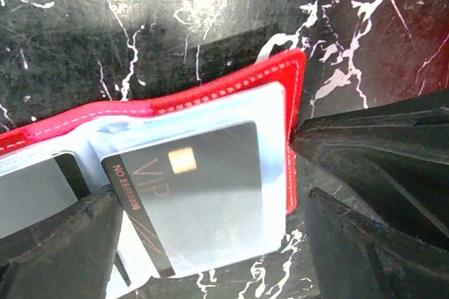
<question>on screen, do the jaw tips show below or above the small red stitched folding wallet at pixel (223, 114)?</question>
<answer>below</answer>
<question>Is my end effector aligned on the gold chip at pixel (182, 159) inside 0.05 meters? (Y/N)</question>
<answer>Y</answer>
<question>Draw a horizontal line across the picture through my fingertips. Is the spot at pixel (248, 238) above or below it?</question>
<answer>below</answer>
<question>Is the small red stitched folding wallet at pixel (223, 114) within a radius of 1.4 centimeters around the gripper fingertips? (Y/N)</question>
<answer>N</answer>
